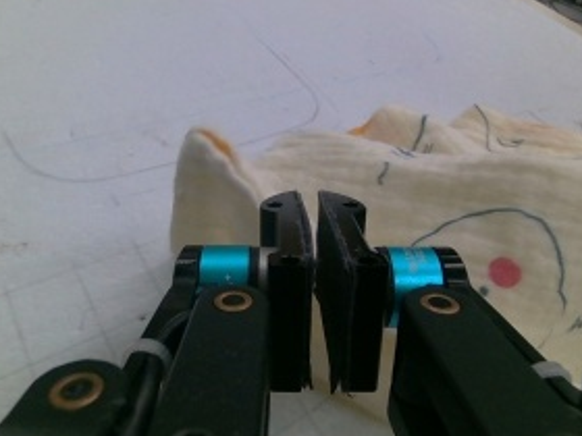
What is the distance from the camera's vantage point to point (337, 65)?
265 millimetres

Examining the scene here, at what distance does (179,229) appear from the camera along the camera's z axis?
0.140 m

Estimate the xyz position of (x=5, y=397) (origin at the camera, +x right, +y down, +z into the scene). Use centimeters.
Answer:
(-7.2, 4.5, 10.9)

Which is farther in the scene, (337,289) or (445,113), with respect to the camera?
(445,113)

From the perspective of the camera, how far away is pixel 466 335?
66mm

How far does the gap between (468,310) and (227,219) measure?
7.8cm

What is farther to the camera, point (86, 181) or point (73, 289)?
point (86, 181)

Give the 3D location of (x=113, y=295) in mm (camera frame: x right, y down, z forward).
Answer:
(-54, 24, 134)

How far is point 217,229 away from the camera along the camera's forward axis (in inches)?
5.37

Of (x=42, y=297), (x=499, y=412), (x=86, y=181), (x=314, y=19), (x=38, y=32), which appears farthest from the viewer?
(x=314, y=19)

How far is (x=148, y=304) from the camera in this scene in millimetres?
136

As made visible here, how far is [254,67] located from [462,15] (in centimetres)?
22.6

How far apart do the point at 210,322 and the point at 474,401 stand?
0.036m

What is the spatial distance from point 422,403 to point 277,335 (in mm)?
26

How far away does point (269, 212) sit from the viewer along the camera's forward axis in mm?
97

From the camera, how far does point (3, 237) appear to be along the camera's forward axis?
0.137 metres

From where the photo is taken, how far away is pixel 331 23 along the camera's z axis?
301 mm

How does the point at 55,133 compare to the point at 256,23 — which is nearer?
the point at 55,133

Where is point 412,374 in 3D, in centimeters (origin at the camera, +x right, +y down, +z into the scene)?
(1.9, 2.5, 7.2)

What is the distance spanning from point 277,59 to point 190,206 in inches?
5.68

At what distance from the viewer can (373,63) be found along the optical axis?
27.7 centimetres

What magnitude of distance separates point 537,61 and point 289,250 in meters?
0.347

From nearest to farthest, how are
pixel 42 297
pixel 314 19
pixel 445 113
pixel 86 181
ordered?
pixel 42 297, pixel 86 181, pixel 445 113, pixel 314 19
